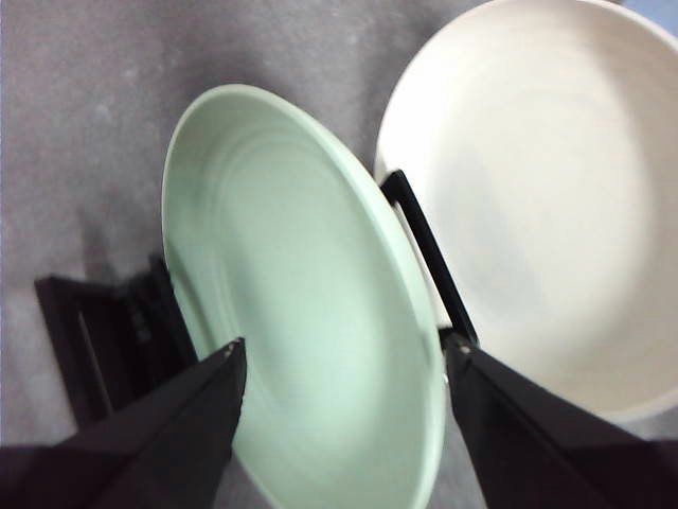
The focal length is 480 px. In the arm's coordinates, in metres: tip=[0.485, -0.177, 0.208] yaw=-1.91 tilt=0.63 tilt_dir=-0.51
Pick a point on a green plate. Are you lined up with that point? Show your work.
Green plate: at (290, 257)
Where the gripper would land if it went straight down: (323, 364)
Offset right in the image ~ -0.016 m
Offset up in the image ~ 0.048 m
Image right, in the arm's axes = (cos(yaw), sin(yaw)) = (cos(-1.91), sin(-1.91)) = (-0.333, -0.943)
Image up, in the arm's axes = (-sin(yaw), cos(yaw)) = (0.943, -0.333)
Move = offset right * image right + offset up * image up = -0.016 * (-0.333, -0.943) + 0.048 * (0.943, -0.333) = (0.051, -0.001) m
Target = tip + move = (0.485, -0.177) + (0.051, -0.001) = (0.536, -0.178) m
Distance to move = sqrt(0.051**2 + (-0.001)**2) = 0.051 m
Lined up (within 0.02 m)? 0.051 >= 0.02, so no
